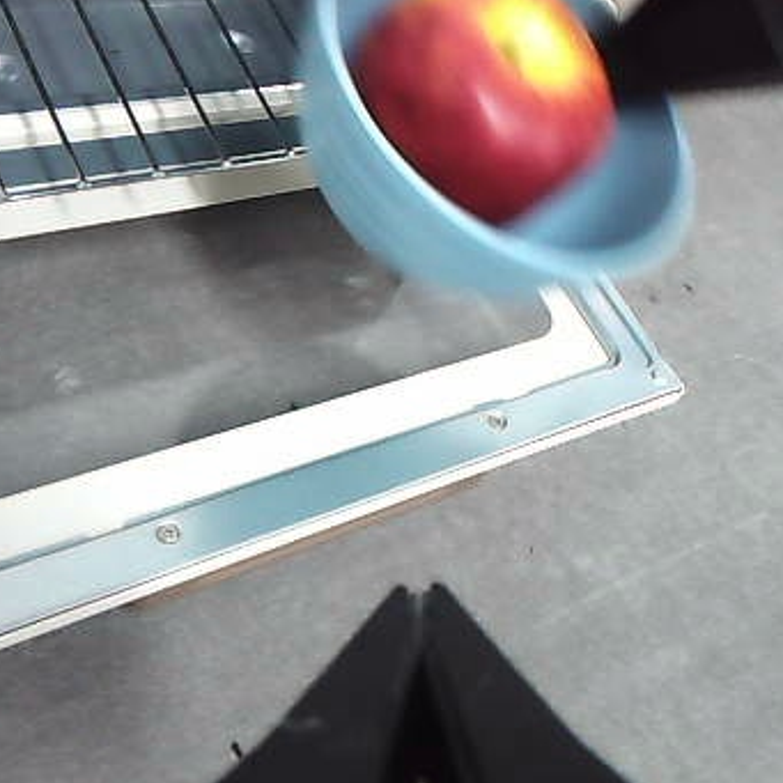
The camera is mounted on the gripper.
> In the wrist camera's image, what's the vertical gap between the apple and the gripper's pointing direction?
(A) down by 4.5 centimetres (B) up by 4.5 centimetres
(B)
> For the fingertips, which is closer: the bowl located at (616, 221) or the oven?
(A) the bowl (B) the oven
(A)
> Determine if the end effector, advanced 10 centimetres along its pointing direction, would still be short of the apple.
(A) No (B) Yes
(B)
